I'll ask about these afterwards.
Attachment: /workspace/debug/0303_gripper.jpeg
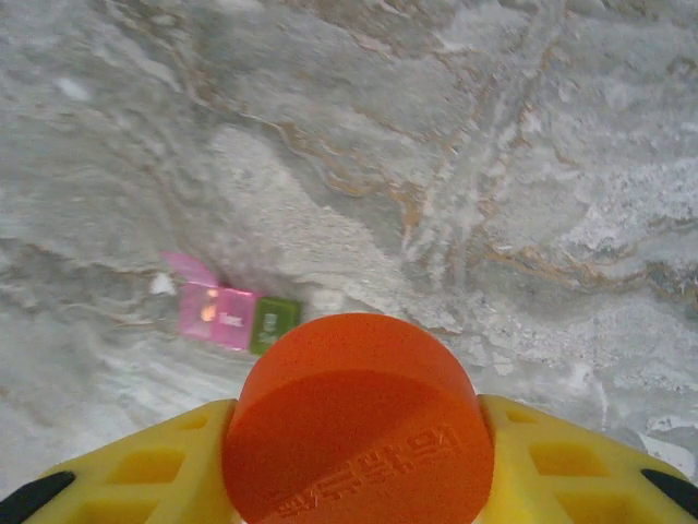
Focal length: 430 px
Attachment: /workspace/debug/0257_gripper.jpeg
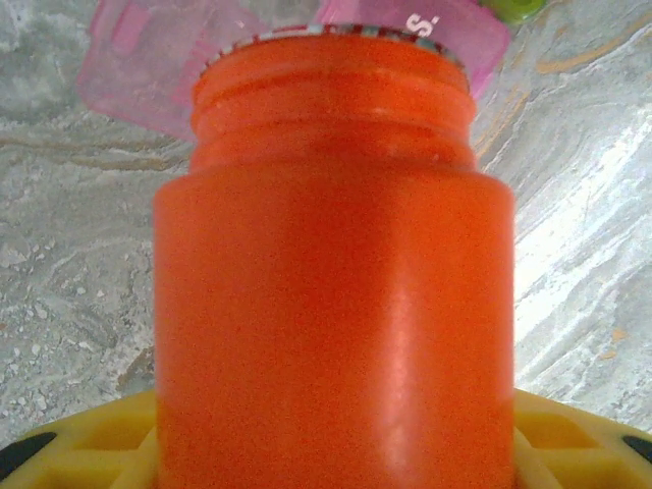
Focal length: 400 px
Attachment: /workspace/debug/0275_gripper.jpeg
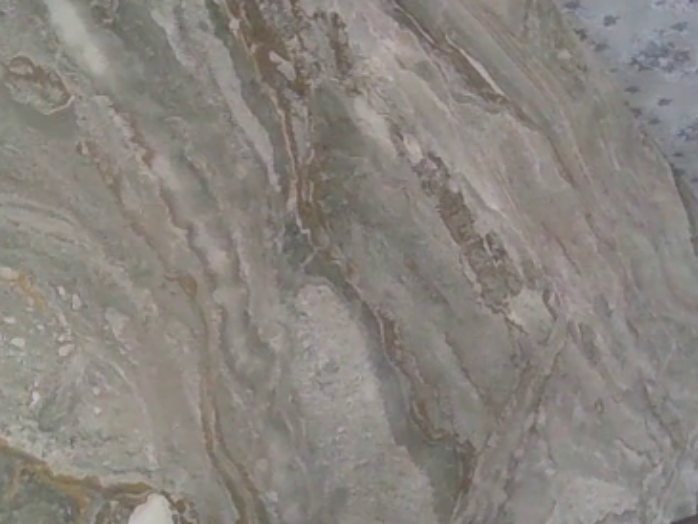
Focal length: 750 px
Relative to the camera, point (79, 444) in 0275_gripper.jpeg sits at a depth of 0.269 m.
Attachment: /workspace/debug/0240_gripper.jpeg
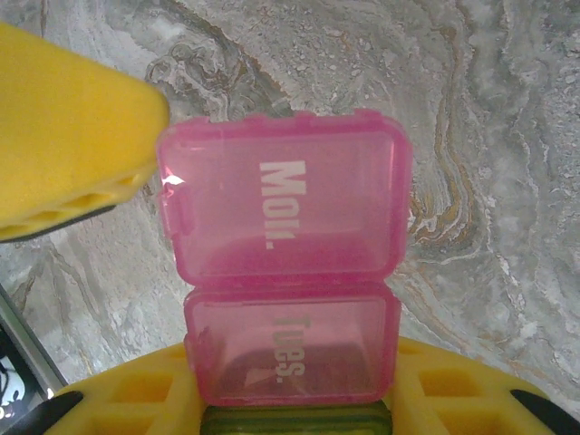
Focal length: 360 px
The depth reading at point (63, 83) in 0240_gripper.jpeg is 0.072 m.
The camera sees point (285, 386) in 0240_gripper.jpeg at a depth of 0.068 m.
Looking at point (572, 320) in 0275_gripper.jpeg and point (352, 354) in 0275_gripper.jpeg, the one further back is point (572, 320) in 0275_gripper.jpeg.
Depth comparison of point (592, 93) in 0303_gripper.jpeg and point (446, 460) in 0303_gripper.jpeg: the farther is point (592, 93) in 0303_gripper.jpeg.
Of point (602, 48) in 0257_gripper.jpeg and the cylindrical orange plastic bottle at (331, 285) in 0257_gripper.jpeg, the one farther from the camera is point (602, 48) in 0257_gripper.jpeg.
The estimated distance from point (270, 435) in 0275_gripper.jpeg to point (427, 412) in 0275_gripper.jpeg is 0.109 m.
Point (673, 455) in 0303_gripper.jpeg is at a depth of 0.256 m.
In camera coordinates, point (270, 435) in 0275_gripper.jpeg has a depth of 0.328 m.
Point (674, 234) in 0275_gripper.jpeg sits 0.696 m from the camera.
